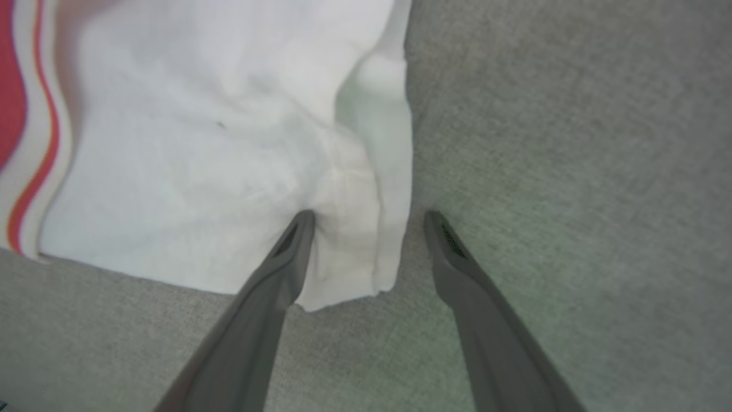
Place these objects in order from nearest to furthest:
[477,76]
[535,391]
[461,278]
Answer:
[535,391] → [461,278] → [477,76]

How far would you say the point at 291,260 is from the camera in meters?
0.085

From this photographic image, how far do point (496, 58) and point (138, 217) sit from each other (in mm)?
153

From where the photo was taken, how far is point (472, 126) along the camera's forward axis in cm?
9.9

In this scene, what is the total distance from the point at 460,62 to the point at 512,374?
9.2 cm

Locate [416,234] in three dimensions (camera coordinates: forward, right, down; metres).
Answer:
(0.107, 0.020, 0.012)

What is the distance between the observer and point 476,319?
65 millimetres

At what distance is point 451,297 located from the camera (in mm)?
79

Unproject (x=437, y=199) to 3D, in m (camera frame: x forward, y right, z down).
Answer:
(0.105, 0.028, -0.001)

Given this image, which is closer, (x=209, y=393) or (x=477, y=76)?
(x=209, y=393)

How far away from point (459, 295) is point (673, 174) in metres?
0.086

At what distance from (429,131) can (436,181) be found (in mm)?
18

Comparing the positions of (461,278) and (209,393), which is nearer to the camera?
(209,393)

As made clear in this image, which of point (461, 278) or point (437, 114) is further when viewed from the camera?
point (437, 114)

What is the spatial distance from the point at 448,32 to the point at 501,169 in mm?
50

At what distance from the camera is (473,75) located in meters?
0.095

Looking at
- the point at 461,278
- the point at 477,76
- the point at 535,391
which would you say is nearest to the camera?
the point at 535,391

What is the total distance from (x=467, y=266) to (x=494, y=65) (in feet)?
0.225

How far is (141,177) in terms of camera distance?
11.1cm

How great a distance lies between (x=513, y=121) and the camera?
3.82 inches

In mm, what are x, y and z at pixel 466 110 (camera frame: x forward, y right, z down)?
(98, 36, -33)

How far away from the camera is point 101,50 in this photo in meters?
0.102

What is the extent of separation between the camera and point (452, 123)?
0.326 ft
